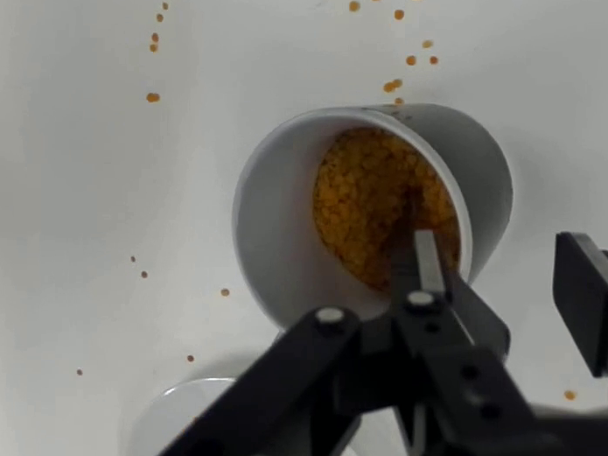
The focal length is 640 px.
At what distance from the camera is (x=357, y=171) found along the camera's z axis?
0.809 feet

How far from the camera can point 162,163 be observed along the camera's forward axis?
35.9 cm

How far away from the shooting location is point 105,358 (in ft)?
1.345

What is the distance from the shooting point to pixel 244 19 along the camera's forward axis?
317mm

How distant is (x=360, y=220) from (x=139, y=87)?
168 mm

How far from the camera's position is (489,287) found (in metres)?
0.290

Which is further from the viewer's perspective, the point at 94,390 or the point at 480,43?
the point at 94,390

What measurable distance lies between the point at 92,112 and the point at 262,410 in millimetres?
313

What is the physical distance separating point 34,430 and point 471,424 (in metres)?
0.432

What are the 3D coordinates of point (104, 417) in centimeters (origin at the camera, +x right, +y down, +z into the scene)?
(-12.1, 11.7, 42.2)

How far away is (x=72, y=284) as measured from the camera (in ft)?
1.345

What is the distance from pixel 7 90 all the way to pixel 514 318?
0.319 metres

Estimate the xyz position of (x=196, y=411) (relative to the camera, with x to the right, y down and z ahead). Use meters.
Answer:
(-0.059, 0.103, 0.377)

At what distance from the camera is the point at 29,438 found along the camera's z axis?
460mm

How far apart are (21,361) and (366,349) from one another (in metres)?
0.385

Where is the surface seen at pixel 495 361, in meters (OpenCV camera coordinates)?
(0.031, 0.021, 0.100)

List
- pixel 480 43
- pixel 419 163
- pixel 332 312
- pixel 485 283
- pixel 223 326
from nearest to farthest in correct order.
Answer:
pixel 332 312 < pixel 419 163 < pixel 480 43 < pixel 485 283 < pixel 223 326

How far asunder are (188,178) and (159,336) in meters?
0.098

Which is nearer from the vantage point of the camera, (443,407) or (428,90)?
(443,407)

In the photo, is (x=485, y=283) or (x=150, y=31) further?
(x=150, y=31)

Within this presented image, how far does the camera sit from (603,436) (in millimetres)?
91

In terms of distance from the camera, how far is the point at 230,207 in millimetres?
345

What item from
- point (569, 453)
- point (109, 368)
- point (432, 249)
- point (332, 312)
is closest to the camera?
point (569, 453)
